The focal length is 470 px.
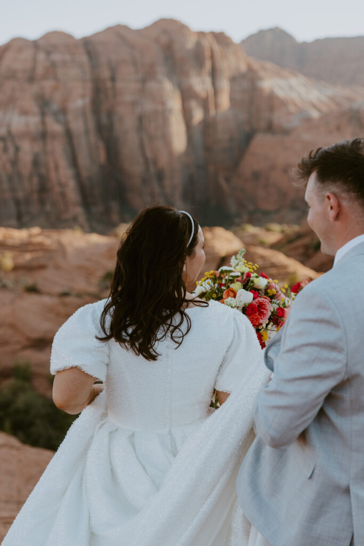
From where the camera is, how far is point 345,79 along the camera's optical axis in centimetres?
5616

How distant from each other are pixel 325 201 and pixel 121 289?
79 centimetres

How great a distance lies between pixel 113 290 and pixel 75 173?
29671mm

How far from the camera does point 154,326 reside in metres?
1.70

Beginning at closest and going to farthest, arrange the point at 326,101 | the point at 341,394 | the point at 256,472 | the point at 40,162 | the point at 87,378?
the point at 341,394, the point at 256,472, the point at 87,378, the point at 40,162, the point at 326,101

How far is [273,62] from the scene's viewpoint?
63500 millimetres

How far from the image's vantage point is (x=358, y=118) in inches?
1119

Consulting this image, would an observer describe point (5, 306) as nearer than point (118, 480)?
No

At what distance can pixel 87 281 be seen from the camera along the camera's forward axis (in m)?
13.0

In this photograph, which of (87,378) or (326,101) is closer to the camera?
(87,378)

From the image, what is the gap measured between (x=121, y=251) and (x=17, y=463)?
4051 mm

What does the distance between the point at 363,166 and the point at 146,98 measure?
3153 cm

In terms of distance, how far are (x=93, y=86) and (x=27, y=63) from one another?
4302 millimetres

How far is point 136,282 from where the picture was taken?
1704 millimetres

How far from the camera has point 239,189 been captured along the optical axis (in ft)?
109

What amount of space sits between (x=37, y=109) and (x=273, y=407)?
1227 inches

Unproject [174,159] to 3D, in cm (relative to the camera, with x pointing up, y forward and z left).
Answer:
(763, 3147, 50)

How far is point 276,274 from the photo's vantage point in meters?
9.34

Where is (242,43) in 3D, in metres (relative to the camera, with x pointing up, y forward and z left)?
(34.33, 69.94, -9.09)

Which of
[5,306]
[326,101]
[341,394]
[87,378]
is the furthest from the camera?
[326,101]

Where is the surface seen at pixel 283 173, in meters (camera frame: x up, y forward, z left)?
(6.61, 31.08, -6.77)

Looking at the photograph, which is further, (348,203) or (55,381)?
(55,381)

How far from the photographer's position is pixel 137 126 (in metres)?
30.8
